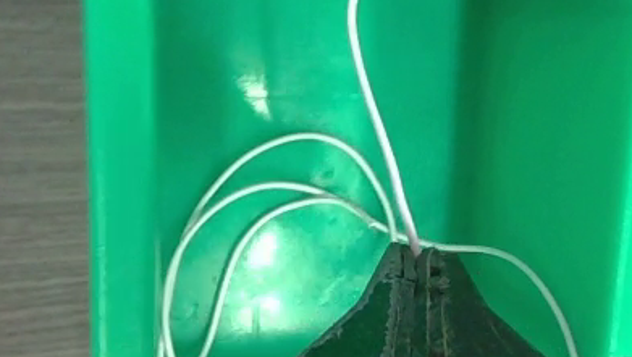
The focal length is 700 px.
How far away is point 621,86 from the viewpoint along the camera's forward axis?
150mm

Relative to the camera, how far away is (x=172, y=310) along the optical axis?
8.36 inches

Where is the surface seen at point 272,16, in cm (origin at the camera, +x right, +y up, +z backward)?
(-1.1, 4.5, -20.0)

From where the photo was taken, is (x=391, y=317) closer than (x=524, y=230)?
Yes

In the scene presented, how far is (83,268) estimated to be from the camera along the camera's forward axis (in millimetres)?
206

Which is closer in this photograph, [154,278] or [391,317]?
[391,317]

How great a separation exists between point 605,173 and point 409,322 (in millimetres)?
83

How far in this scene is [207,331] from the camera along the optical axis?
0.708 feet

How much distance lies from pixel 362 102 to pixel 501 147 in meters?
0.044

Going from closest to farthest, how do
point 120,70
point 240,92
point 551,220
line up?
point 120,70 → point 551,220 → point 240,92

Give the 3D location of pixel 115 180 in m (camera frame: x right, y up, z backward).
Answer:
(-0.033, 0.000, -0.127)

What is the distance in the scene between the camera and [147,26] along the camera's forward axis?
0.122 meters

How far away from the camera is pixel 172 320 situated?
0.699 ft

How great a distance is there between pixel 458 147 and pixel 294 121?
0.174 ft

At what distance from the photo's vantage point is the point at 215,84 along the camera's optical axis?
0.201 metres

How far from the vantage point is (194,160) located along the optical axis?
0.204 meters

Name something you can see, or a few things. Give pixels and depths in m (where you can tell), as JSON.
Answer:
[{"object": "green tray", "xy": [117, 107], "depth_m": 0.124}, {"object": "white cable", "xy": [358, 57]}]

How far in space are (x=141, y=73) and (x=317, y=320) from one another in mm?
121
